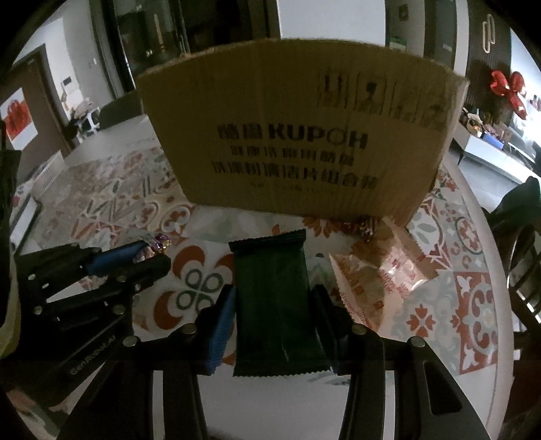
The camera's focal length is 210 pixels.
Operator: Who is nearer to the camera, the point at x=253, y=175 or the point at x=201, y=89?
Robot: the point at x=201, y=89
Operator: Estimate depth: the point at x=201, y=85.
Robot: 10.3cm
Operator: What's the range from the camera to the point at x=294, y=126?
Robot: 11.8cm
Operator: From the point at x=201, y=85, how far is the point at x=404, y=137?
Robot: 13.1cm
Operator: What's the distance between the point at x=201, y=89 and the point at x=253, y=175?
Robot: 8.0cm
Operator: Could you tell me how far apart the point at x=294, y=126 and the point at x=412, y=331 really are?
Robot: 16.8cm
